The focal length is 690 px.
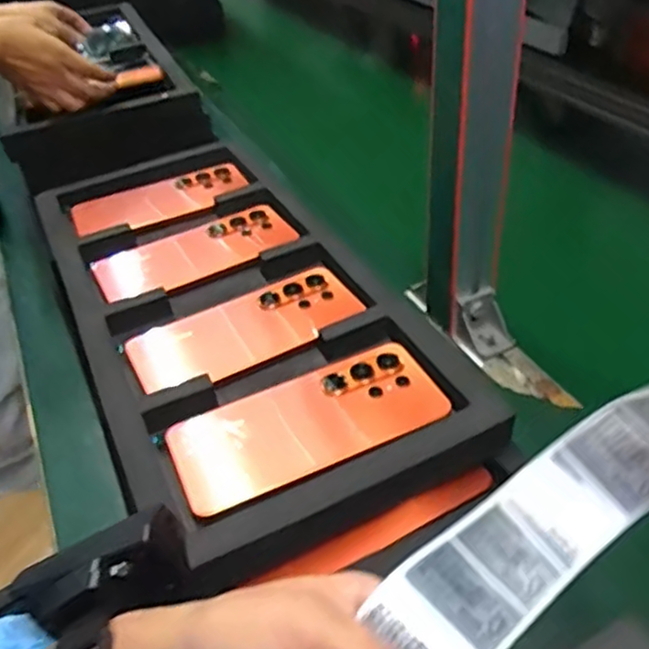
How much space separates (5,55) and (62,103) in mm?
69

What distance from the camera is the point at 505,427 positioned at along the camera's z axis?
40.5 centimetres

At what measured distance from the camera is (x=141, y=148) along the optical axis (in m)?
0.790

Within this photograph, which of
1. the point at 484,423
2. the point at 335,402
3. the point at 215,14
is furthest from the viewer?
the point at 215,14

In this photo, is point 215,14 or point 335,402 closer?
point 335,402

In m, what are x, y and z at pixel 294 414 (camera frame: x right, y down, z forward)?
(-0.019, 0.058, 0.438)

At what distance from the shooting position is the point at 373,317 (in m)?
0.486

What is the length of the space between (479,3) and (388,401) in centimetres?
26.0

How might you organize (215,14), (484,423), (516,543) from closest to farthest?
(516,543) → (484,423) → (215,14)

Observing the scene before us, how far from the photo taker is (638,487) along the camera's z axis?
292mm

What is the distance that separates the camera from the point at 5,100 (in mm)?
792

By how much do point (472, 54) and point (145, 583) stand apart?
371 mm

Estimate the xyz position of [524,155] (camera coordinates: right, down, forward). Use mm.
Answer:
(399, -337, 1367)

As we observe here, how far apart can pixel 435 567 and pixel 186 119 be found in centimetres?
66.1

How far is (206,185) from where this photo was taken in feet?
2.260

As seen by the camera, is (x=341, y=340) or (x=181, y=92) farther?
(x=181, y=92)

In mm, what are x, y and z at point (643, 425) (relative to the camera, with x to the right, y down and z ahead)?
(132, 42, 284)

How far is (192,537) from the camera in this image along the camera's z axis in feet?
1.182

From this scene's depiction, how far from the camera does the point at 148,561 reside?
0.289 meters

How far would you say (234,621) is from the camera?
0.233m

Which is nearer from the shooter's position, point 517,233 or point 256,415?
point 256,415

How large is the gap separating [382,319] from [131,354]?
18.6 centimetres

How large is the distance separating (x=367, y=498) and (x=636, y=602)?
0.241 metres
